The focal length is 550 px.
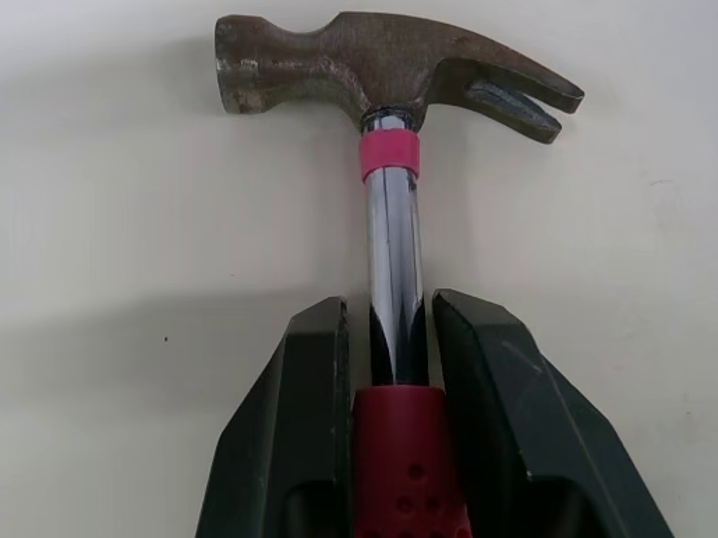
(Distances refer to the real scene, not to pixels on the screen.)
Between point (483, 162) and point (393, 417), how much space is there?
0.06 m

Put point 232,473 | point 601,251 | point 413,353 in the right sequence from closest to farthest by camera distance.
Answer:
point 232,473 → point 413,353 → point 601,251

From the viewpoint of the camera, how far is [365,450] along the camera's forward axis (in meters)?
0.08

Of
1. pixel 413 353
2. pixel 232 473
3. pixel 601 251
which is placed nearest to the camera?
pixel 232 473

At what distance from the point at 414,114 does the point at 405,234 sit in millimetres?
24

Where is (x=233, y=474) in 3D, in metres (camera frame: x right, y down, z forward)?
(-0.014, 0.023, 0.062)

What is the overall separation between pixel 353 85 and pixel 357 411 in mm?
60

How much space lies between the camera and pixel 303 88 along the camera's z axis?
0.355 ft

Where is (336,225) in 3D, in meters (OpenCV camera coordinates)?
(-0.004, -0.009, 0.111)

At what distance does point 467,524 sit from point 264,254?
2.37 inches

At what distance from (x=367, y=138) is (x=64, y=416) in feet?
0.25

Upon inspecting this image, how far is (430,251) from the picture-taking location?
11.0cm

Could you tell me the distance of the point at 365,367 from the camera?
99 mm

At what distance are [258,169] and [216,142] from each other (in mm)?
11

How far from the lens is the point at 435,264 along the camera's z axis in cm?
10.9

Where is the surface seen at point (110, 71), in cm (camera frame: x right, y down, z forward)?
(-5.7, -4.5, 12.2)

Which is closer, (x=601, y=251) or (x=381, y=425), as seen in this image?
(x=381, y=425)

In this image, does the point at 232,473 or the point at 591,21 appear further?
the point at 591,21

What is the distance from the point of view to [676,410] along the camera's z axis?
10.3 centimetres

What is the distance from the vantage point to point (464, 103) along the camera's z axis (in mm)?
117

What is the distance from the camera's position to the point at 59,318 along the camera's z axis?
104mm

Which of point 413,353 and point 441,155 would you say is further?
point 441,155

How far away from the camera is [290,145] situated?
11.7 centimetres
